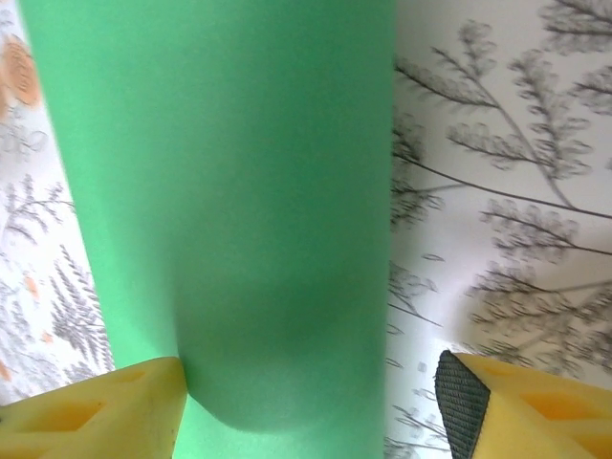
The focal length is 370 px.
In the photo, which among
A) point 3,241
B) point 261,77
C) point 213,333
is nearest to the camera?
point 261,77

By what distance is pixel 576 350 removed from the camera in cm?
8.6

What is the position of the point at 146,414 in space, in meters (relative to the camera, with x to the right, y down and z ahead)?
(-0.032, 0.036, 0.072)

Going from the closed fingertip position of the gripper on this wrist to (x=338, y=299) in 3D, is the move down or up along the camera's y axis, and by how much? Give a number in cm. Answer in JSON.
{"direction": "up", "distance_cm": 2.0}

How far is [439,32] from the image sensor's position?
8.0 centimetres

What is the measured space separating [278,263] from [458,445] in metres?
0.058

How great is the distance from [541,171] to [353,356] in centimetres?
6.0

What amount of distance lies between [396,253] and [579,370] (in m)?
0.050

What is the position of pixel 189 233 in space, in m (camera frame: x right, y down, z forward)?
(-0.025, 0.001, 0.080)

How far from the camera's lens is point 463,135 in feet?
0.275

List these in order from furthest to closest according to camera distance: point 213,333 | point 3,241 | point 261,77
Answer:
point 3,241, point 213,333, point 261,77

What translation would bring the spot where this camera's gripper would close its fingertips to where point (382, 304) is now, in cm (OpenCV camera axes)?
(1.8, -1.6, 0.6)

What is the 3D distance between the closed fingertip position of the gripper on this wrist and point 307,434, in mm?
17

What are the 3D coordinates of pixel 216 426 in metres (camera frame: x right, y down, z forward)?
(-0.024, 0.051, 0.096)

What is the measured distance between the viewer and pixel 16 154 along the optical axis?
20.0 centimetres

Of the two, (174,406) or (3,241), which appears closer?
(174,406)

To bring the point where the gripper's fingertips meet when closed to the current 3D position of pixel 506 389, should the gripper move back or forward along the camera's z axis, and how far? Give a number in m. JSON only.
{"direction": "back", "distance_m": 0.024}

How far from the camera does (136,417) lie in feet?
0.223

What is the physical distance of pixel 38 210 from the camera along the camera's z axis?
208 mm

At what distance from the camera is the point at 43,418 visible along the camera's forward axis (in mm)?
65

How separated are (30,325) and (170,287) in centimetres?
26.6

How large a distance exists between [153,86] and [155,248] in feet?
0.120

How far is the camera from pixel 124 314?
0.341 ft

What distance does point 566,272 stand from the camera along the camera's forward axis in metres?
0.082

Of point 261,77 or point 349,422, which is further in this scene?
point 349,422

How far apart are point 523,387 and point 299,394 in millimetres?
48

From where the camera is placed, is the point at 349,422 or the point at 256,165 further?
the point at 349,422
